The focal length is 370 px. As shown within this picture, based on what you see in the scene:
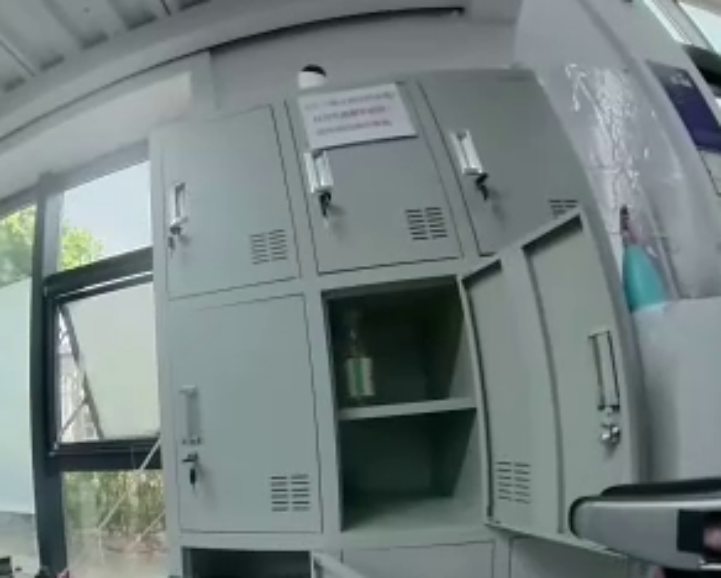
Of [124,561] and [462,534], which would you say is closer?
[462,534]

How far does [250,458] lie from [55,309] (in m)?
1.50

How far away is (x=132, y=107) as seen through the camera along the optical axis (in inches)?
59.53

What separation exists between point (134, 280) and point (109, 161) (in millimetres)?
741

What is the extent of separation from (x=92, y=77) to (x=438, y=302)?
1710 mm

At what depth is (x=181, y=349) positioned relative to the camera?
2.091 ft

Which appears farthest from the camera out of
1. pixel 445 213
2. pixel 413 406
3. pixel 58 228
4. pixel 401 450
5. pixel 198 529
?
pixel 58 228

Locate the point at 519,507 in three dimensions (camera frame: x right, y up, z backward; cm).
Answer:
(27.5, -31.5, -55.6)

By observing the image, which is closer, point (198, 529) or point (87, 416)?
point (198, 529)

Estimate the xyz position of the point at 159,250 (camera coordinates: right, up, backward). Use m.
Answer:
(-0.396, 0.096, -0.703)

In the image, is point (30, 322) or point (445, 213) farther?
point (30, 322)

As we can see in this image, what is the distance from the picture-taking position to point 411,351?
105.6 cm

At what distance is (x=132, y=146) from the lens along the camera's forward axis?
1.71 metres

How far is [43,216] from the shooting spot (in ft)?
4.87

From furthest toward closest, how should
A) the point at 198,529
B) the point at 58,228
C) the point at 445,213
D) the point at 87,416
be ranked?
the point at 58,228, the point at 87,416, the point at 445,213, the point at 198,529

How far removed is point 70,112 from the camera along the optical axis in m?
1.41

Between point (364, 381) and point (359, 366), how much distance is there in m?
0.03

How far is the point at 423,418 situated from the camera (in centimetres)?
103.0

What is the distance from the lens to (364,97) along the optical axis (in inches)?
33.44

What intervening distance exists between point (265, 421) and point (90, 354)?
4.252ft

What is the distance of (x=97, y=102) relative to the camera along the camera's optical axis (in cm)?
142.4

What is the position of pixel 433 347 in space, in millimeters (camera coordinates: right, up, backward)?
(179, -135, -965)

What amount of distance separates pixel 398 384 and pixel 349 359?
0.31 metres
